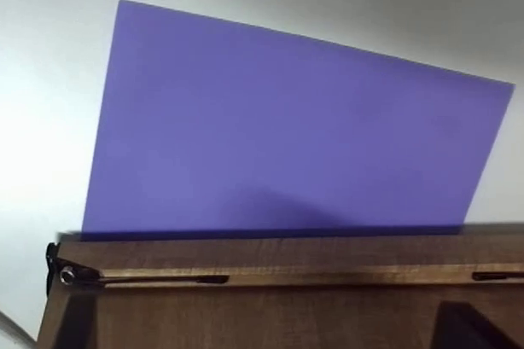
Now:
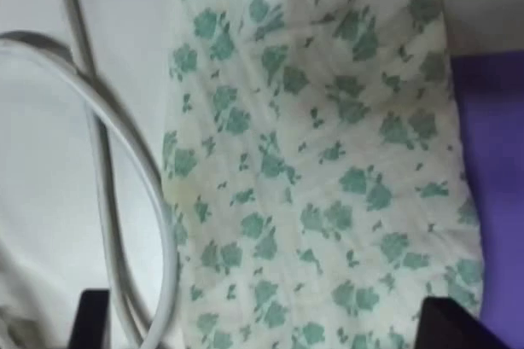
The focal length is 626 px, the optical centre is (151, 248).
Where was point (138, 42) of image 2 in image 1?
out of view
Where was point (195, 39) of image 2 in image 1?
out of view
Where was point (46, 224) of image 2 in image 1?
out of view
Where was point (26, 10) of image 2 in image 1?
out of view
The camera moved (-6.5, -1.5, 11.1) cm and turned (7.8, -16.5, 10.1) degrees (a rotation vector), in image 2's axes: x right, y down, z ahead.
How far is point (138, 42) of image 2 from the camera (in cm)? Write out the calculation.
In image 1: out of view, so can't triangulate
Depth ~ 34.0 cm
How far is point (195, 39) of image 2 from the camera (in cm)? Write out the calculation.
In image 1: out of view, so can't triangulate
Depth ~ 33.0 cm
